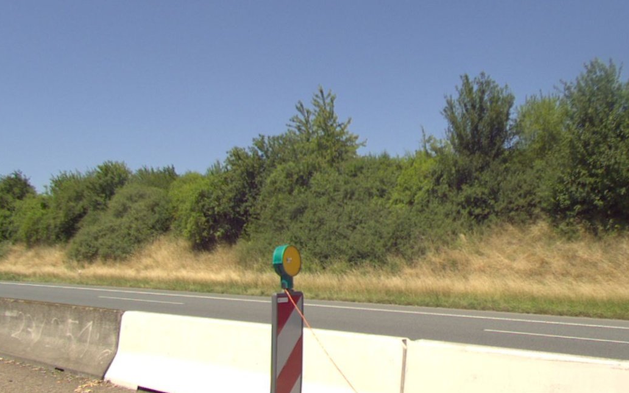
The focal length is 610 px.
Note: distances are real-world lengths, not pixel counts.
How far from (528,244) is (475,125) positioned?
7510 millimetres

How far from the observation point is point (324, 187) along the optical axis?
3648 centimetres

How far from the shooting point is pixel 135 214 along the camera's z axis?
49.8 m

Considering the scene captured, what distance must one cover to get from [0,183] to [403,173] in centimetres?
6431

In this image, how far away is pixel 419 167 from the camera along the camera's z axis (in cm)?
3401

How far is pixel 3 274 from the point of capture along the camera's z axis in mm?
50417

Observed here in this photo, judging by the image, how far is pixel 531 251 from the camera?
87.2ft

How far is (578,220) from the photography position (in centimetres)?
2690

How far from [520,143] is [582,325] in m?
18.4

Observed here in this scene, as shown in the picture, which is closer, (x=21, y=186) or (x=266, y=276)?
(x=266, y=276)

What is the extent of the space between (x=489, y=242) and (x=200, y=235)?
2142 centimetres

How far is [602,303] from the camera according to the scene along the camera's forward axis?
19470 mm

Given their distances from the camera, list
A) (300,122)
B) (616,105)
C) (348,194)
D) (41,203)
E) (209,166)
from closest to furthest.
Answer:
1. (616,105)
2. (348,194)
3. (300,122)
4. (209,166)
5. (41,203)

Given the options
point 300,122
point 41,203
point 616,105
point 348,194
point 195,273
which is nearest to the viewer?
point 616,105

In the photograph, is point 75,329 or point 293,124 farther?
point 293,124

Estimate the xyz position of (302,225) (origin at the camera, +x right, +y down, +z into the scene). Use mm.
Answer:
(-681, 1657, 35834)

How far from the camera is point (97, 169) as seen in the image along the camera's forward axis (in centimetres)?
5728

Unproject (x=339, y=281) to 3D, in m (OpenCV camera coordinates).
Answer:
(1.28, 4.10, 29.73)

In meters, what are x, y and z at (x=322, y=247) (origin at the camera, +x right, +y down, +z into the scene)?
(0.45, 2.65, 32.50)

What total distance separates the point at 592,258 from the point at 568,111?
6.87 metres

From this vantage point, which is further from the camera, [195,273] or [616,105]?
[195,273]

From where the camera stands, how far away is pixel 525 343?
11.7 m

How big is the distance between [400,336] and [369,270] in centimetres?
1724
